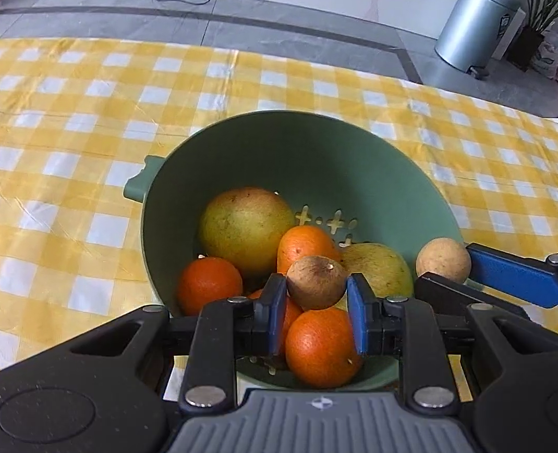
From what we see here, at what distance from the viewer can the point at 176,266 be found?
22.8 cm

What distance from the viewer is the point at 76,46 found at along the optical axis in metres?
0.40

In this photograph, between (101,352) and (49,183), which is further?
(49,183)

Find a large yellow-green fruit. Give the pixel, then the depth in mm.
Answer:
(246, 228), 241 mm

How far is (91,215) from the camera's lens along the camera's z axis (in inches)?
11.16

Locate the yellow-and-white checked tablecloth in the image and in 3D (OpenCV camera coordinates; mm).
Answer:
(33, 135), at (-240, -80, 314)

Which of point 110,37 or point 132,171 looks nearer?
point 132,171

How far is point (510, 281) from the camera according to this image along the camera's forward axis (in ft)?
0.48

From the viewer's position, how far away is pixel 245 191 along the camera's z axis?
0.834 feet

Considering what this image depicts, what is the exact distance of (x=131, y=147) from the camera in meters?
0.33

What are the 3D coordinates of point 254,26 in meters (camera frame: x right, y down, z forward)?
(-0.103, -0.717, 1.276)

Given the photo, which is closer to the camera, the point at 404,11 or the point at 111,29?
the point at 111,29

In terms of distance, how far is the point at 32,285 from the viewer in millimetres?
240

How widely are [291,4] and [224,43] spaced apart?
463 millimetres

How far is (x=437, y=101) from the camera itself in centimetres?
46.9

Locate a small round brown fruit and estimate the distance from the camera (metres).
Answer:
(316, 282), 0.147 metres

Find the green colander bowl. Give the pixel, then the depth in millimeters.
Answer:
[319, 151], 291 millimeters

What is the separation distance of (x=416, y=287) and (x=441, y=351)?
8.6 centimetres

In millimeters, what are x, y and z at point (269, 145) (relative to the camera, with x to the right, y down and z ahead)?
(-7, -59, 281)

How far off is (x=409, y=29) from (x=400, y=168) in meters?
1.57

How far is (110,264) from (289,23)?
133.9 cm
